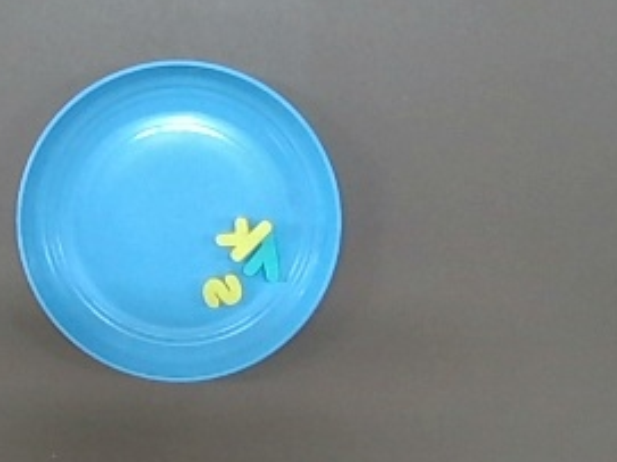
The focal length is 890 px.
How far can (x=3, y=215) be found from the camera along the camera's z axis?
0.540 metres

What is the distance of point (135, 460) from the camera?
1.879 feet

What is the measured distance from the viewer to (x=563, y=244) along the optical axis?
1.934 ft

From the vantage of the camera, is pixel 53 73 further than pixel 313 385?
No

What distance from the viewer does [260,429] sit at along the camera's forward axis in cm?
58.1

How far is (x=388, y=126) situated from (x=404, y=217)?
0.193 ft

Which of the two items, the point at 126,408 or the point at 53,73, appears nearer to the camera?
the point at 53,73

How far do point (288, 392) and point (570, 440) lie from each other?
0.189 meters

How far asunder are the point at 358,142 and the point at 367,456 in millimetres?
206

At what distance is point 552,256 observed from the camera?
59.0 cm

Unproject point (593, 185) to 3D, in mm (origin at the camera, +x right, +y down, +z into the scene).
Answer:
(179, -30, 587)

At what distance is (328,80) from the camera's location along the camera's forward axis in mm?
556

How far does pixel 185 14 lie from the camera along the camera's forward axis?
21.21 inches

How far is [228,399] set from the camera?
0.575 m

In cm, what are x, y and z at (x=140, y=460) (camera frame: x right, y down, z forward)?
(-11.1, 15.0, 57.3)

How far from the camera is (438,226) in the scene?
57.8 centimetres

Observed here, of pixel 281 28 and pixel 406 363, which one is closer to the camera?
pixel 281 28

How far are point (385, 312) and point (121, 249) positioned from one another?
0.174 metres

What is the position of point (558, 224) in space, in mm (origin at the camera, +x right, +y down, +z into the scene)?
(158, -5, 587)

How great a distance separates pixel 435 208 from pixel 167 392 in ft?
0.686

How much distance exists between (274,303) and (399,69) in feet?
0.546
